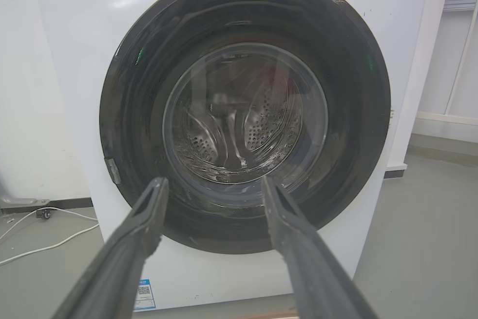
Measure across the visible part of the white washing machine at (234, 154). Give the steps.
Physical size ≈ 59.8 cm
Opposite edges: (79, 154), (388, 154)
Size in pixels = 388 - 79 = 309 px
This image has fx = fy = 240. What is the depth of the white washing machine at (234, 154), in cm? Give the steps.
Depth = focal length * physical size / size in pixels = 240 * 59.8 / 309 = 46.4 cm
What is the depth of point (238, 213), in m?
0.500
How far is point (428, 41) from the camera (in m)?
0.973
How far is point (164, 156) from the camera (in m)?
0.453
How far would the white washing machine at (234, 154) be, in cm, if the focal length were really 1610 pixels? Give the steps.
Depth = focal length * physical size / size in pixels = 1610 * 59.8 / 309 = 311.6 cm
